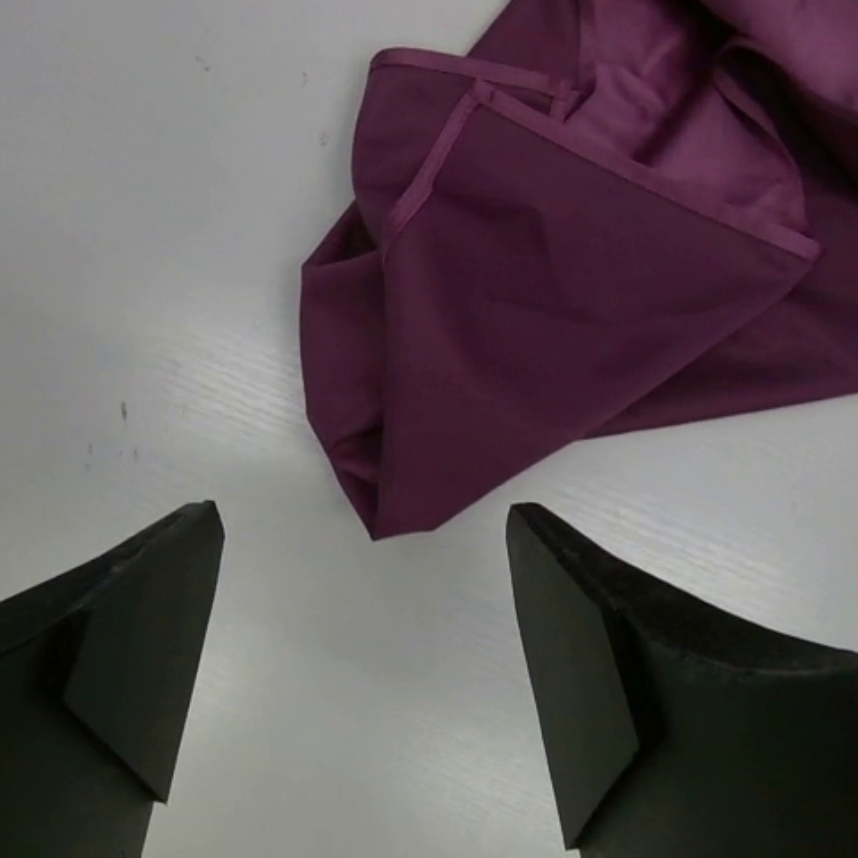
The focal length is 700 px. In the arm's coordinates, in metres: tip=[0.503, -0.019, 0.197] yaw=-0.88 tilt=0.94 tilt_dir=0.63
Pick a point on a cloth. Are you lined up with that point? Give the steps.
Cloth: pixel (640, 213)
Spot straight below the gripper: (348, 494)
Gap right in the image ≈ 0.133 m
Gap up in the image ≈ 0.125 m
Image right, in the arm's axes = (cos(yaw), sin(yaw)) = (cos(-0.88), sin(-0.88)) = (0.637, -0.771)
Image up, in the arm's axes = (-sin(yaw), cos(yaw)) = (0.771, 0.637)
Move = gap right × image right + gap up × image up = 0.133 × (0.637, -0.771) + 0.125 × (0.771, 0.637) = (0.181, -0.023) m
New position = tip + move = (0.503, -0.019) + (0.181, -0.023) = (0.684, -0.042) m
Distance to move = √(0.181² + (-0.023)²) = 0.182 m
Lined up (within 0.02 m)? 0.182 ≥ 0.02, so no
